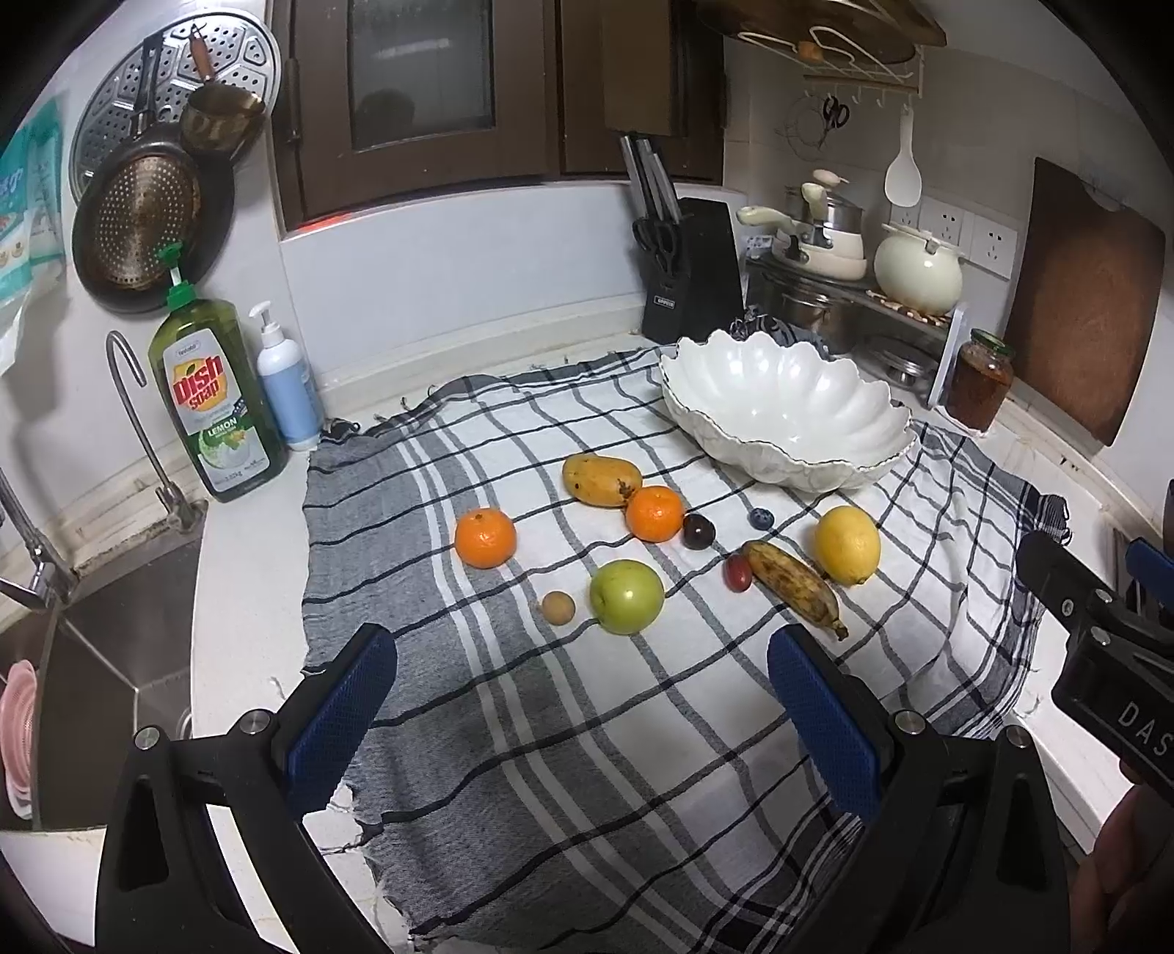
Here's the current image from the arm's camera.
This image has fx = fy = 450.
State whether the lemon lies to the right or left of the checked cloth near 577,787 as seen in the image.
right
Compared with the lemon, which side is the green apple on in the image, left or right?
left
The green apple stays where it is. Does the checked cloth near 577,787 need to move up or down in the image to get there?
up
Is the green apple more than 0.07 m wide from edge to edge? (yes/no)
no
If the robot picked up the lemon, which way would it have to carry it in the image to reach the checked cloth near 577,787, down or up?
down
